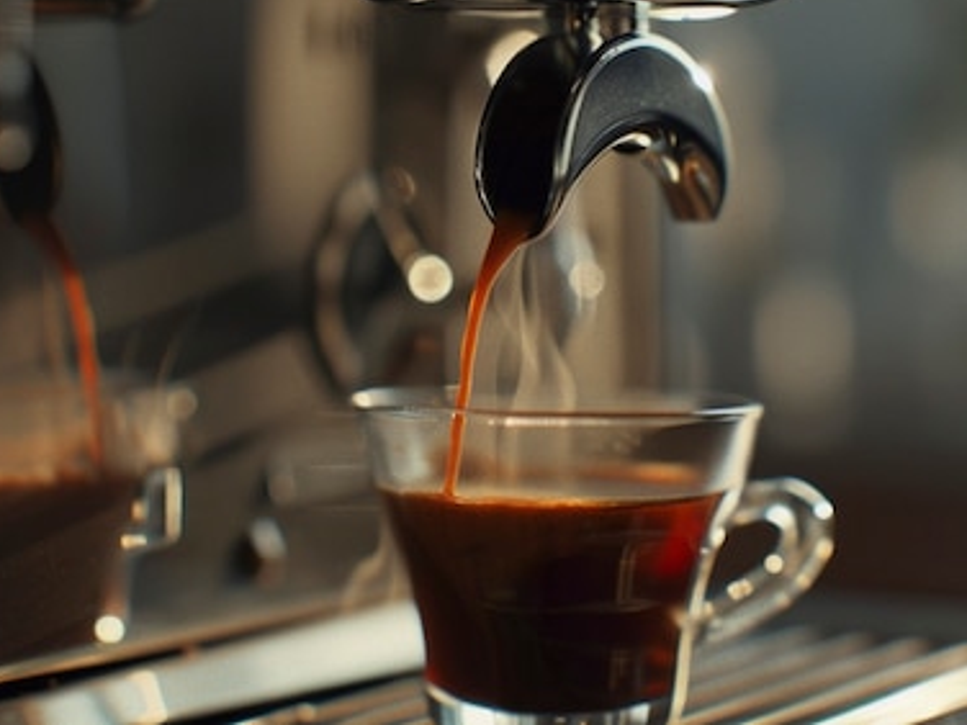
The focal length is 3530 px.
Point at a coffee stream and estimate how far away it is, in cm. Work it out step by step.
Pixel: (471, 327)
Opposite edges: (443, 492), (507, 214)
Size in pixels = sqrt((507 - 443)^2 + (492 - 214)^2) = 285 px
True size ≈ 3.9 cm
Depth = focal length * true size / size in pixels = 3530 * 3.9 / 285 = 48.3 cm
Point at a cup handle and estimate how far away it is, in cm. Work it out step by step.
Pixel: (780, 561)
Opposite edges: (723, 638), (811, 487)
Size in pixels = sqrt((811 - 723)^2 + (638 - 487)^2) = 175 px
True size ≈ 2.8 cm
Depth = focal length * true size / size in pixels = 3530 * 2.8 / 175 = 56.5 cm
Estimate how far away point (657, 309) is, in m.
0.671
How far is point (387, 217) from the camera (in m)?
0.608
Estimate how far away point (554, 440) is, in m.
0.525
